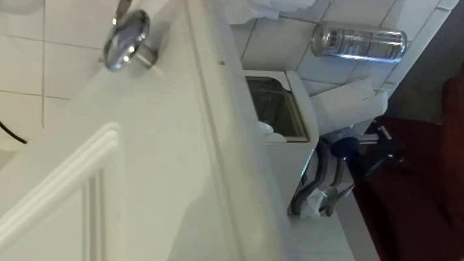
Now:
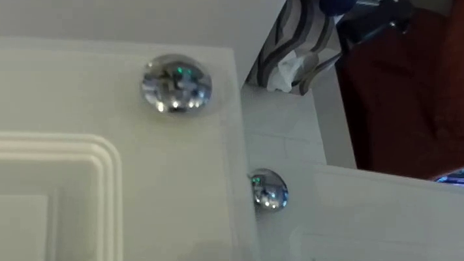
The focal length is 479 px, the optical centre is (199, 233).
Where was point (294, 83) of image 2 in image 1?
[321, 209]
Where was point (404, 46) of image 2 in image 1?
[408, 152]
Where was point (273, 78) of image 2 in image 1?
[304, 209]
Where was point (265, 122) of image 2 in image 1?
[304, 243]
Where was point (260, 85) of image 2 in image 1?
[294, 214]
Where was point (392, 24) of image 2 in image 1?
[390, 156]
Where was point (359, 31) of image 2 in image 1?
[365, 166]
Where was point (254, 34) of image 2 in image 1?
[288, 188]
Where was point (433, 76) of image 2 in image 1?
[439, 175]
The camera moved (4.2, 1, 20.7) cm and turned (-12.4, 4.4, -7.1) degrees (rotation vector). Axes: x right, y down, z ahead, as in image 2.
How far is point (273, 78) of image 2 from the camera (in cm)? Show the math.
In image 1: (304, 209)
Lens distortion: small
With the camera's turn undone = (304, 209) rotated by (12.4, -4.4, 7.1) degrees = (277, 115)
Disparity in y = 115 - 78 = 37 px
Pixels from centre = 115 - 233 = -118 px
Depth = (focal length · move down - pixels from centre · move ahead) / disparity = (479 · 1 - (-118) · 20.7) / 37 = (479 - (-2442.6)) / 37 = 2921.6 / 37 = 79.0 cm
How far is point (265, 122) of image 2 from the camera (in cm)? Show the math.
In image 1: (304, 243)
Lens distortion: small
With the camera's turn undone = (304, 243) rotated by (12.4, -4.4, 7.1) degrees = (272, 150)
Disparity in y = 150 - 122 = 28 px
Pixels from centre = 150 - 233 = -83 px
Depth = (focal length · move down - pixels from centre · move ahead) / disparity = (479 · 1 - (-83) · 20.7) / 28 = (479 - (-1718.1)) / 28 = 2197.1 / 28 = 78.5 cm
